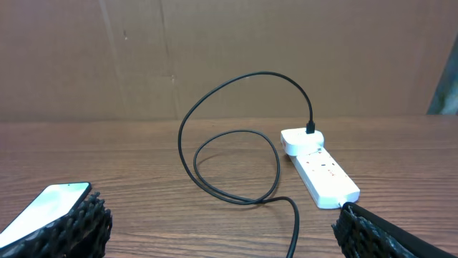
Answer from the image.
Does the TCP fall short of the white socket at x=320, y=170 after 10 centimetres along its heading? Return a boolean. True
Should the TCP slide left or right to align with the white socket at x=320, y=170? Right
